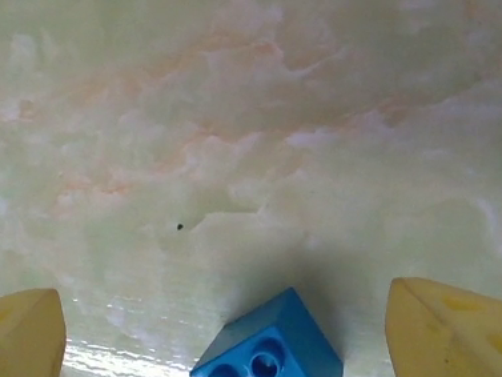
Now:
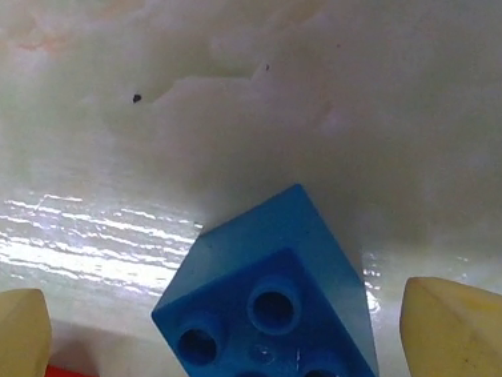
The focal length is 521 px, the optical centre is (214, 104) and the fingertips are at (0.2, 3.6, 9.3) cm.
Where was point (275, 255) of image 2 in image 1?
[270, 331]
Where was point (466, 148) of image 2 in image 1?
[405, 261]
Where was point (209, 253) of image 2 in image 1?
[228, 334]
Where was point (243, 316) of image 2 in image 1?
[247, 373]
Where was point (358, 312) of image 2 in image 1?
out of view
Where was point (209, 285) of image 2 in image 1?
[226, 352]
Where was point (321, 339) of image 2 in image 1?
out of view
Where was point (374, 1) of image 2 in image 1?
[334, 162]
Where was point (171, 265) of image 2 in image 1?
[203, 348]
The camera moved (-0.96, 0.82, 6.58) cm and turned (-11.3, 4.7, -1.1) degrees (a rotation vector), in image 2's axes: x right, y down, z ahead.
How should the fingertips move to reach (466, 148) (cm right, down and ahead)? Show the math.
Match in image 1: (405, 261)
Lens distortion: small
Without the rotation = (405, 261) rotated by (11.3, -4.7, 1.1) degrees = (350, 154)
Parallax in x = 350 − 466 = -116 px
Pixels from centre = 350 − 214 = 136 px
Depth = (focal length × move right − pixels from centre × move ahead) / parallax = (521 × (-0.96) − 136 × 6.58) / (-116) = (-500.16 − 894.88) / (-116) = -1395.04 / (-116) = 12.0 cm
Right of the camera = (x − centre x) × depth / focal length = (466 − 214) × 12.0 / 521 = 5.8 cm
Down from the camera = (y − centre y) × depth / focal length = (148 − 104) × 12.0 / 521 = 1.0 cm
From the fingertips = (right, down, depth) − fingertips = (5.8, 1.0, 12.0) − (0.2, 3.6, 9.3) = (5.6, -2.6, 2.7) cm
Would the fingertips close on that exact spot? no
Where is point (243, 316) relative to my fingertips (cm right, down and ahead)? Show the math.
Match in image 1: (247, 373)
Lens distortion: small
Without the rotation = (247, 373) rotated by (11.3, -4.7, 1.1) degrees = (199, 253)
Parallax in y = 253 − 316 = -63 px
Pixels from centre = 253 − 104 = 149 px
Depth = (focal length × move down − pixels from centre × move ahead) / parallax = (521 × 0.82 − 149 × 6.58) / (-63) = (427.22 − 980.42) / (-63) = -553.2 / (-63) = 8.8 cm
Right of the camera = (x − centre x) × depth / focal length = (243 − 214) × 8.8 / 521 = 0.5 cm
Down from the camera = (y − centre y) × depth / focal length = (316 − 104) × 8.8 / 521 = 3.6 cm
From the fingertips = (right, down, depth) − fingertips = (0.5, 3.6, 8.8) − (0.2, 3.6, 9.3) = (0.3, 0.0, -0.5) cm
Would the fingertips close on that exact spot? yes
